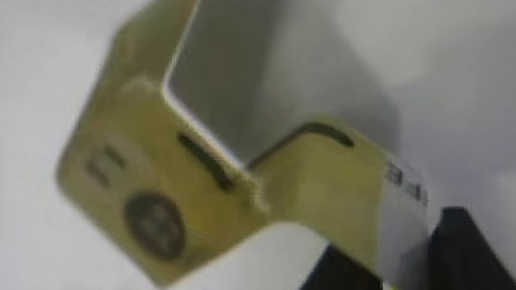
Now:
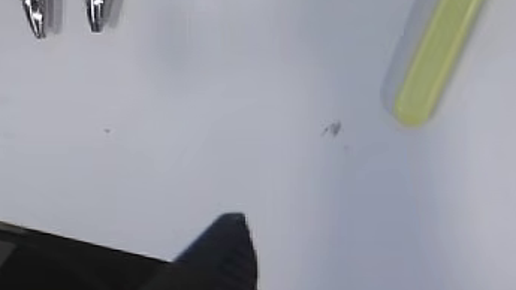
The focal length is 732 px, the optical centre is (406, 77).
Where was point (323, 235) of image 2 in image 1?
out of view
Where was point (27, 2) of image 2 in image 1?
out of view
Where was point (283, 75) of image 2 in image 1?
out of view
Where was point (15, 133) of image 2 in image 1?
out of view
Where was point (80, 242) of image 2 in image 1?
out of view
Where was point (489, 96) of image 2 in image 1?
out of view
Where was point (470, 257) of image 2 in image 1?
out of view
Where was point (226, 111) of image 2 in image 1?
out of view
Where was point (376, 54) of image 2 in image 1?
out of view
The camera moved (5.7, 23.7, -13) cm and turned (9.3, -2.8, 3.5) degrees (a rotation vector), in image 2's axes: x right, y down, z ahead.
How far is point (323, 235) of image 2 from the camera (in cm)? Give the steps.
Match in image 1: out of view, so can't triangulate
Depth by eye: about 30.5 cm
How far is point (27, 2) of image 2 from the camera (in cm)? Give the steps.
Match in image 1: out of view, so can't triangulate
Depth by eye: about 28.8 cm
